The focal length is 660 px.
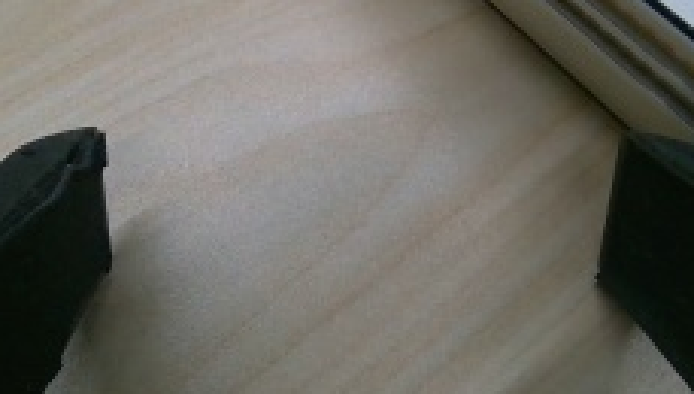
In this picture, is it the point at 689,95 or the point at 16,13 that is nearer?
the point at 689,95

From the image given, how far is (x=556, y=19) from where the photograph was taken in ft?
0.348

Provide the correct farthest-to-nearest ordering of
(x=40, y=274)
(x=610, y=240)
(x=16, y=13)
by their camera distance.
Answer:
(x=16, y=13), (x=610, y=240), (x=40, y=274)

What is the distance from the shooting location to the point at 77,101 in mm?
114

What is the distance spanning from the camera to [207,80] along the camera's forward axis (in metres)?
0.117

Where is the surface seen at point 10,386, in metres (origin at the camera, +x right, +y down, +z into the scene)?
(-0.035, 0.020, 0.068)

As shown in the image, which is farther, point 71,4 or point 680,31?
point 71,4

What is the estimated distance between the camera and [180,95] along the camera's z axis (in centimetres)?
11.6

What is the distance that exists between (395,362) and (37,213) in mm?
55

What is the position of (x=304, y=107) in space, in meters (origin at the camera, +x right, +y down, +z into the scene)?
(-0.008, -0.016, 0.116)

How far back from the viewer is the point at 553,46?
0.117 metres

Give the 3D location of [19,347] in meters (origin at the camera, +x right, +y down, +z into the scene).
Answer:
(-0.035, 0.016, 0.070)

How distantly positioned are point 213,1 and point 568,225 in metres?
0.076

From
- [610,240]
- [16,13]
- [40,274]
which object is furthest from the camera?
[16,13]

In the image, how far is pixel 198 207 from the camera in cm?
10.7

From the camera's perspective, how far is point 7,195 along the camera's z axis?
73 millimetres

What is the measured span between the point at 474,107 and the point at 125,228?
63mm

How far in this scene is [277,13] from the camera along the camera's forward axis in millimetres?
124

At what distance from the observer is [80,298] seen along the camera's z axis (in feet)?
0.293

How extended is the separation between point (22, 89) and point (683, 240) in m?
0.106

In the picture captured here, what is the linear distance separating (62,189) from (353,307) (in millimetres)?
47

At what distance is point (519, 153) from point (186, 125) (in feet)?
0.190

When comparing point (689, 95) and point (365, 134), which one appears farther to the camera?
point (365, 134)
